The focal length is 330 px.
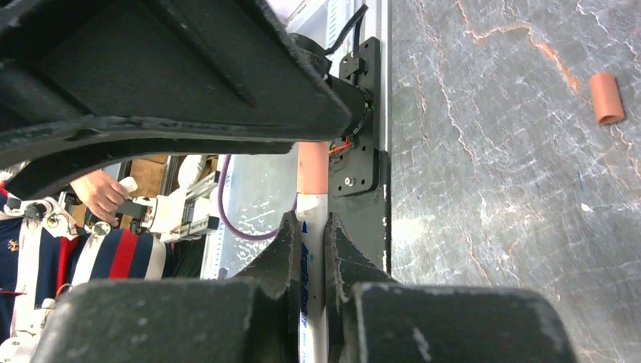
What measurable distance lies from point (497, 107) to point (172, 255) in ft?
3.344

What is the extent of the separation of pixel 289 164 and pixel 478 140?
1.040 ft

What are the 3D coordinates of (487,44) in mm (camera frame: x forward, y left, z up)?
(284, -148, 121)

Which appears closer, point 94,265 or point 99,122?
point 99,122

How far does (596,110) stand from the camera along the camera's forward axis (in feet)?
0.669

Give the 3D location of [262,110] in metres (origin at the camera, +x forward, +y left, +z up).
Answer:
(0.104, 0.018, 0.023)

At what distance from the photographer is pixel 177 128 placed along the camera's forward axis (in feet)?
0.301

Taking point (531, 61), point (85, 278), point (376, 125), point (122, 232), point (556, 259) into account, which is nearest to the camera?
point (556, 259)

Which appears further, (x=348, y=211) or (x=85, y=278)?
(x=85, y=278)

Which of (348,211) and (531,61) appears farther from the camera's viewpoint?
(348,211)

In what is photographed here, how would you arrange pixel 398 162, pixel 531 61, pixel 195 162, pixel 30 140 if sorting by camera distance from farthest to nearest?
pixel 195 162, pixel 398 162, pixel 531 61, pixel 30 140

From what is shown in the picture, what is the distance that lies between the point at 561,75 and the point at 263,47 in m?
0.231

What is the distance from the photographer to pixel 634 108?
194 mm

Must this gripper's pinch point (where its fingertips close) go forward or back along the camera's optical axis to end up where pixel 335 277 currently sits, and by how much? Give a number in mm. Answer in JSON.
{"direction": "back", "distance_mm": 72}

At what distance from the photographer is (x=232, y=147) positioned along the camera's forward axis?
153 mm

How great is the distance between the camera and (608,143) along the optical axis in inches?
7.86

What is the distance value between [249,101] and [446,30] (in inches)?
11.72

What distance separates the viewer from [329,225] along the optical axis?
0.122 meters

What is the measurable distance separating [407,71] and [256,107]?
298 millimetres

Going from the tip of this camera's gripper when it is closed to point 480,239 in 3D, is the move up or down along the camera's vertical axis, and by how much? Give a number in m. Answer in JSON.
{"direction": "down", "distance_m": 0.027}

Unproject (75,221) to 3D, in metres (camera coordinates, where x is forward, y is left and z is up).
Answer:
(0.947, 0.711, -0.113)

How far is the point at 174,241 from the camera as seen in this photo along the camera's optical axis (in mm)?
1014

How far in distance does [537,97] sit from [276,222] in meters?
0.384

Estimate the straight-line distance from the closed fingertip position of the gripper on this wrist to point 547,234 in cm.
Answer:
16.9

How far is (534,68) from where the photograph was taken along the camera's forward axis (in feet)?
0.809

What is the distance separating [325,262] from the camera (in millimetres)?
90

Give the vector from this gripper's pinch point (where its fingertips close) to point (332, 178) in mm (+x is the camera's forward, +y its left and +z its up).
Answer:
(260, -19, 22)
